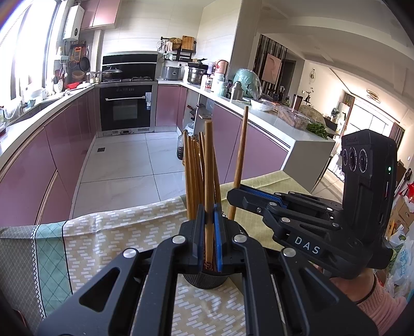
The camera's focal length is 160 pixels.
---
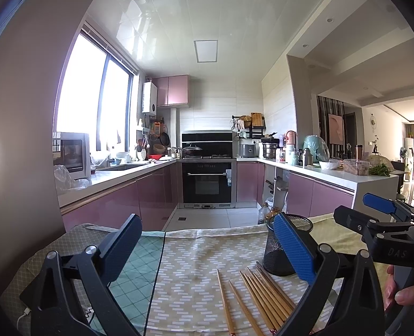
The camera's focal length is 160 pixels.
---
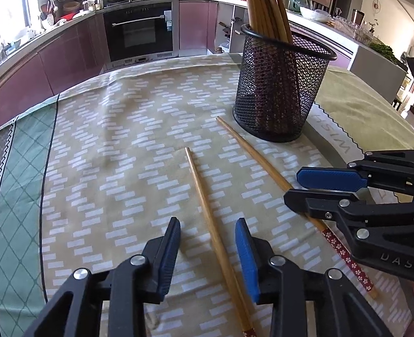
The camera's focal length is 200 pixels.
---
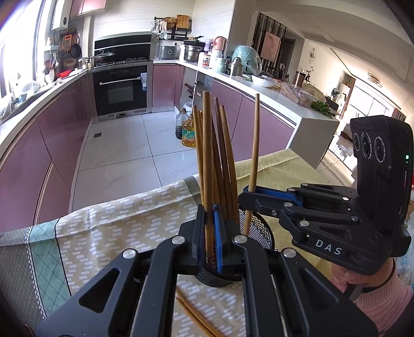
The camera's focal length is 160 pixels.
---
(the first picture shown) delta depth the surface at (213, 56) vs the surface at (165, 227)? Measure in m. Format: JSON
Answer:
{"answer_m": 1.4}
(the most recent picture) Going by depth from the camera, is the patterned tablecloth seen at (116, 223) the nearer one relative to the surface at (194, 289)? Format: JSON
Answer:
{"answer": false}
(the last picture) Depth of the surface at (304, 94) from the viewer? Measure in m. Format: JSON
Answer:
{"answer_m": 0.7}
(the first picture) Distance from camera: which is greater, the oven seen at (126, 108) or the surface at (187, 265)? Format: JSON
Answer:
{"answer": "oven seen at (126, 108)"}
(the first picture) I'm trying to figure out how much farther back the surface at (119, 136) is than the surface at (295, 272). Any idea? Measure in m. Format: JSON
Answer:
{"answer_m": 2.0}
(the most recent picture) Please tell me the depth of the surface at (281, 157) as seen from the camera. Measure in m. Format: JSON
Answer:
{"answer_m": 0.4}
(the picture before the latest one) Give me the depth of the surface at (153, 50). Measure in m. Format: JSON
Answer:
{"answer_m": 1.9}
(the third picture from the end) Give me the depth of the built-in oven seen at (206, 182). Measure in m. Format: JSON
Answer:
{"answer_m": 2.5}
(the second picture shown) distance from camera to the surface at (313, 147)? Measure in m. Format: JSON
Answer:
{"answer_m": 1.5}
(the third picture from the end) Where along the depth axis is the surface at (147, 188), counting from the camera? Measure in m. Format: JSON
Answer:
{"answer_m": 1.3}
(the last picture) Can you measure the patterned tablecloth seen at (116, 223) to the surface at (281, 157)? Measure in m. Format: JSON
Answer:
{"answer_m": 0.4}
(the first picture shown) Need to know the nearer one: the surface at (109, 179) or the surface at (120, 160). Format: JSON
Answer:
{"answer": "surface at (109, 179)"}
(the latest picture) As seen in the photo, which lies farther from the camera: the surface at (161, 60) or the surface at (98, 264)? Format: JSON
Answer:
{"answer": "surface at (161, 60)"}
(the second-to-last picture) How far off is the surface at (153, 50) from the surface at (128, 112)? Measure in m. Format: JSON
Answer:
{"answer_m": 2.2}
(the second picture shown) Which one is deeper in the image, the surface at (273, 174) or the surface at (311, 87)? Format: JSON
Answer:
{"answer": "surface at (311, 87)"}
